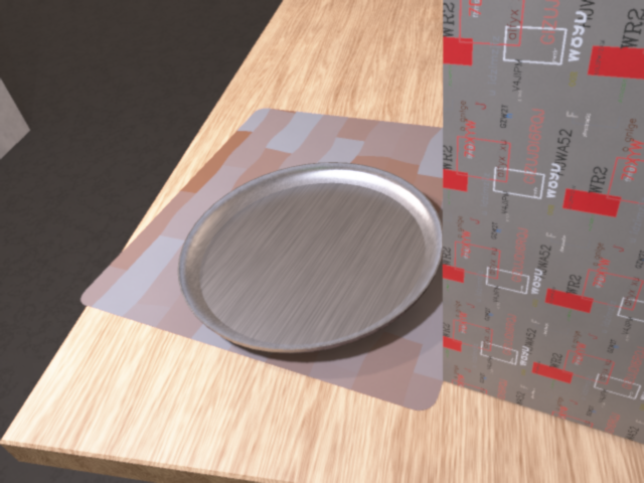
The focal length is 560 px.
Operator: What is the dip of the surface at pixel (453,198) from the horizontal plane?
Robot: 90 deg
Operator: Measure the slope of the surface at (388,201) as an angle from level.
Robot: 2 deg
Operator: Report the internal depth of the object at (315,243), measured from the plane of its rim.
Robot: 0.013m
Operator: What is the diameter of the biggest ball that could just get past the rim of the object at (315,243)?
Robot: 0.209m
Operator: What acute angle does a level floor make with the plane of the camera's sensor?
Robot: 48 deg
